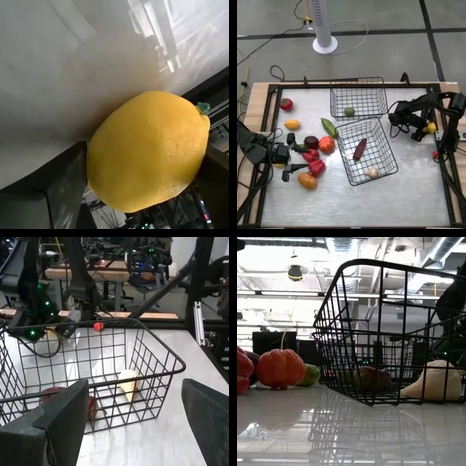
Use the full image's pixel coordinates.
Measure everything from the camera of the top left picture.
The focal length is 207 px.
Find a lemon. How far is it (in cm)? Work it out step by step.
Position in the image: (150, 149)
Endpoints: (128, 212), (161, 91)
Size in pixels = √((161 - 128)² + (212 - 91)²) = 125 px
Physical size ≈ 5.6 cm
Depth = focal length · physical size / size in pixels = 207 · 5.6 / 125 = 9.3 cm
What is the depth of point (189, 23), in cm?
7.5
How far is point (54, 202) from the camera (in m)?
0.065
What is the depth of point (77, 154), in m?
0.088
